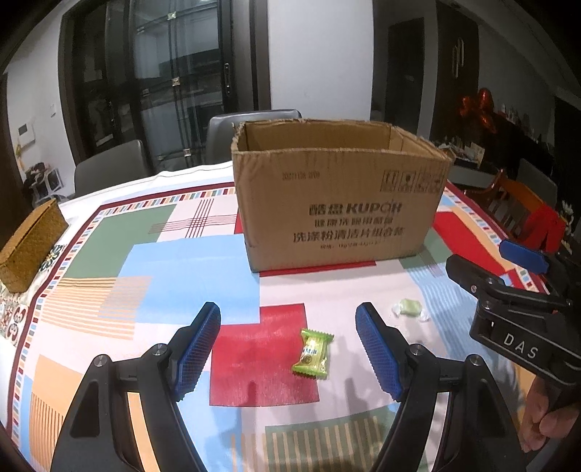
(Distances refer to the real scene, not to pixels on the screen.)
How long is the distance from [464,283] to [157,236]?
1.328 ft

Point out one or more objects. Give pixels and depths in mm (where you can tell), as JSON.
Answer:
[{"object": "open cardboard box", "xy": [338, 203], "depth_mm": 209}, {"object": "woven straw box", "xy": [31, 245]}, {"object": "green-wrapped snack packet", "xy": [313, 353], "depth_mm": 181}]

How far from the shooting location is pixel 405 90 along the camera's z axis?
2.094 meters

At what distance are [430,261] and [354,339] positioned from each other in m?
0.175

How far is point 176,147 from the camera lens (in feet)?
4.197

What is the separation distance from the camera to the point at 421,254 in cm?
28.6

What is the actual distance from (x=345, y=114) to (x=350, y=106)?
63mm

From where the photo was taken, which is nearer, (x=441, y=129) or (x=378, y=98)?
(x=441, y=129)

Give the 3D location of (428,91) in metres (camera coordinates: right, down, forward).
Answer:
(1.541, -1.705, 1.635)

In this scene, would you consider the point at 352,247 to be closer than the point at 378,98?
Yes

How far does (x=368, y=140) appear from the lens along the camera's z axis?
0.301 metres

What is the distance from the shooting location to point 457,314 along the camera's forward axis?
0.674 ft

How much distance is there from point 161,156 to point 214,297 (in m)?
1.509

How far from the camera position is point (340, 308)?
229mm

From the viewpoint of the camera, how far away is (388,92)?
97.74 inches

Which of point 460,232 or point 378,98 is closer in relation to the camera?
point 460,232

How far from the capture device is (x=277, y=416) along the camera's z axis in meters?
0.147

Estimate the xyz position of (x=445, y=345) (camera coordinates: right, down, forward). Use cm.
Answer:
(17.0, 10.6, 18.0)
